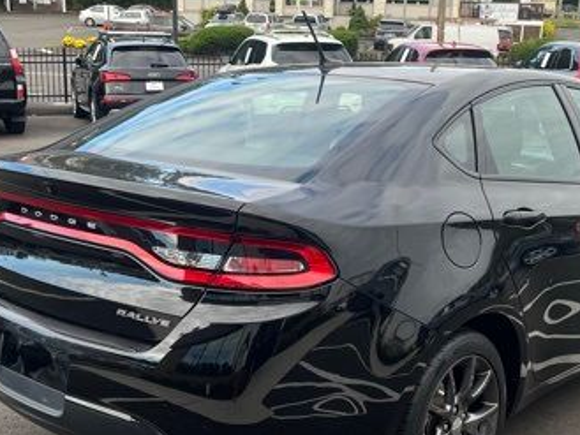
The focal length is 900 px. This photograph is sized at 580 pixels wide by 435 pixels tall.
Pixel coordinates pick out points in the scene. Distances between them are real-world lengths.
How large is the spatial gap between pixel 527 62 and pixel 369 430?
16.7 meters

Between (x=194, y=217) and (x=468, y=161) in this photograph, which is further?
(x=468, y=161)

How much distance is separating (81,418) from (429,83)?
6.16 feet

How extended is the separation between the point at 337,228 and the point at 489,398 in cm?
111

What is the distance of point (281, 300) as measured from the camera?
2693 millimetres

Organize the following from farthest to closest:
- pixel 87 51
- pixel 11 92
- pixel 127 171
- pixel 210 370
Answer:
1. pixel 87 51
2. pixel 11 92
3. pixel 127 171
4. pixel 210 370

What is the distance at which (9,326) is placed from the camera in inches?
123

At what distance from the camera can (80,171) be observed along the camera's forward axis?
3148 millimetres

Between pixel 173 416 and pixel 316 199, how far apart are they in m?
0.81

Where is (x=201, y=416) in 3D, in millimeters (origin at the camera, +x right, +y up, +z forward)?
(-265, -599, 2688)

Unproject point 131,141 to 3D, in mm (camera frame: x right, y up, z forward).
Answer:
(-637, 304, 3641)

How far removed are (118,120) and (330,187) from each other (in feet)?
4.57

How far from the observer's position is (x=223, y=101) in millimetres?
3958

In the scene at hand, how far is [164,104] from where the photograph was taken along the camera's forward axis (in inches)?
161

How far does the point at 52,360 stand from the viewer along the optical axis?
9.73ft

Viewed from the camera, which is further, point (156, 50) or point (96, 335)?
point (156, 50)

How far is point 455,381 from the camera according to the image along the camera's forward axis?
327 centimetres

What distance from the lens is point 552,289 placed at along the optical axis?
3.65 metres

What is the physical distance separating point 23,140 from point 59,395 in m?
11.8

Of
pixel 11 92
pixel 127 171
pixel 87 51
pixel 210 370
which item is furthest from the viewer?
pixel 87 51

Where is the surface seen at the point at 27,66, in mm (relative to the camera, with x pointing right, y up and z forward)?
(-6107, 3521, 21179)

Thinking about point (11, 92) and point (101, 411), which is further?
point (11, 92)

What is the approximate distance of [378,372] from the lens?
9.40 ft
